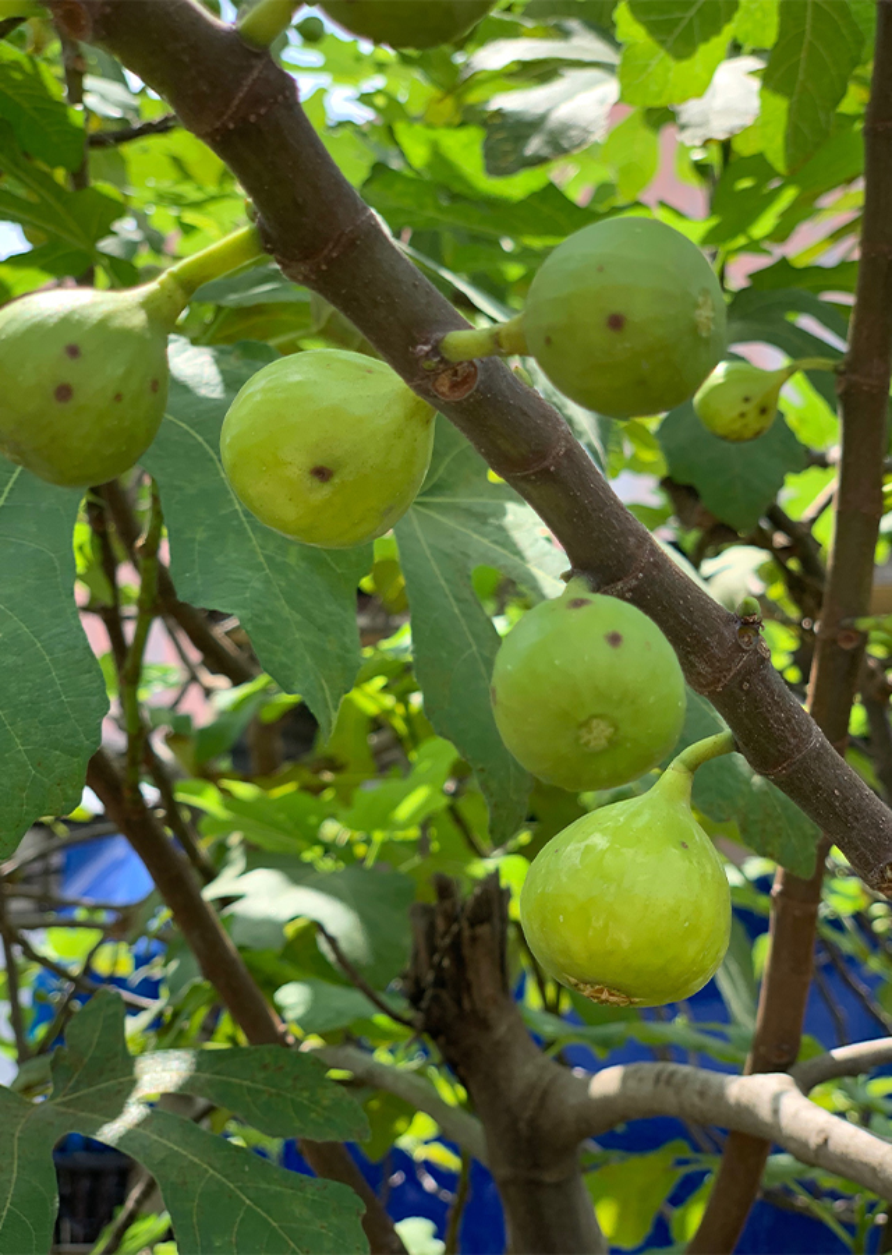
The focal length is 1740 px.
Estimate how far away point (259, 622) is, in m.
0.452
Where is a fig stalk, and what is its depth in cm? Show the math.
Pixel: (212, 262)
Endpoints: (144, 303), (259, 237)
Size in the image = √((259 − 144)² + (303 − 237)²) = 133 px
Physical size ≈ 2.6 cm
Distance = focal length × physical size / size in the image = 1740 × 2.6 / 133 = 34.0 cm
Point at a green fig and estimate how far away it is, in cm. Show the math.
Pixel: (632, 901)
Endpoints: (587, 996), (687, 770)
Size in the image = √((687 − 587)² + (996 − 770)²) = 247 px
Physical size ≈ 4.5 cm
Distance = focal length × physical size / size in the image = 1740 × 4.5 / 247 = 31.7 cm
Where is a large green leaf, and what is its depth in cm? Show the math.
Pixel: (455, 610)
Endpoints: (455, 430), (496, 835)
Size in the image = √((496 − 455)² + (835 − 430)²) = 407 px
Physical size ≈ 13.1 cm
Distance = focal length × physical size / size in the image = 1740 × 13.1 / 407 = 56.0 cm
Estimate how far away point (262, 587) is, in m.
0.469
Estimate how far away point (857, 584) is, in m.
0.593
